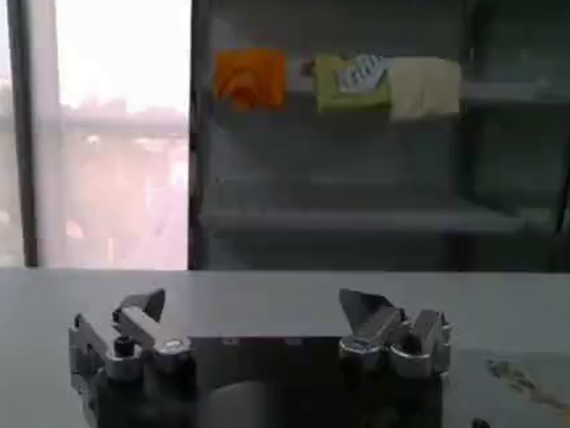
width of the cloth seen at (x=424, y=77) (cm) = 18.6
